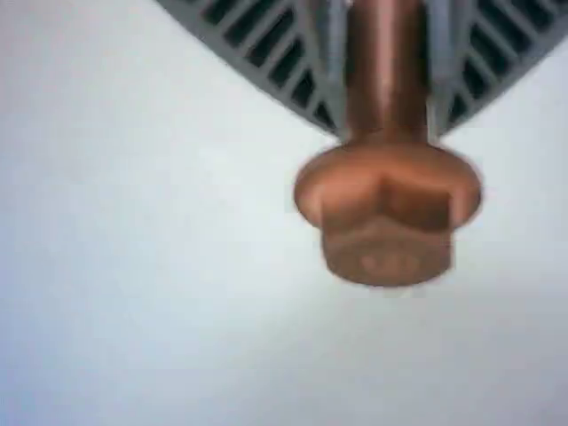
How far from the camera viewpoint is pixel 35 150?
0.470 ft

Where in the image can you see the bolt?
(389,213)
